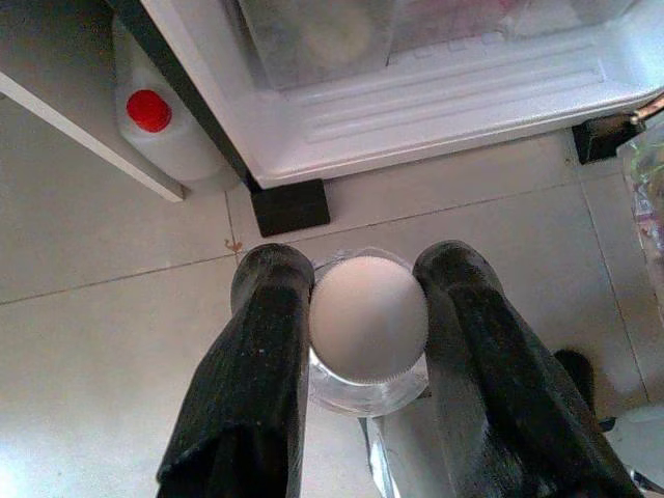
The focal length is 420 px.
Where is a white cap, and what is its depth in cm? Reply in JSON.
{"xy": [368, 319], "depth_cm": 8.9}
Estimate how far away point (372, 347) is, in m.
0.087
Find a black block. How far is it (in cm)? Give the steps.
Location: (292, 205)
Endpoints: (255, 215), (326, 200)
Span in pixels = sqrt((326 - 255)^2 + (215 - 200)^2) = 73 px
Physical span ≈ 10.8 cm
Distance from the camera = focal length * physical span / span in pixels = 420 * 10.8 / 73 = 62.1 cm
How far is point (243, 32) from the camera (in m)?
0.460
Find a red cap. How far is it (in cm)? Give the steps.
Location: (157, 118)
Endpoints: (136, 123), (162, 98)
Span in pixels = sqrt((162 - 136)^2 + (123 - 98)^2) = 36 px
Physical span ≈ 3.8 cm
Distance from the camera = focal length * physical span / span in pixels = 420 * 3.8 / 36 = 44.3 cm
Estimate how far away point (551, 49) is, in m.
0.589
